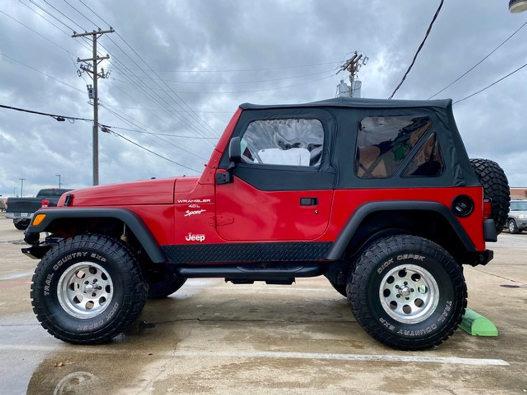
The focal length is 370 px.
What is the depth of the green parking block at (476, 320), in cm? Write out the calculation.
Edge pixels: (462, 317), (497, 336)
Real size ≈ 39.6 cm
Apparent size = √((497 - 462)² + (336 - 317)²) = 40 px
Depth = focal length × real size / apparent size = 370 × 39.6 / 40 = 366.3 cm
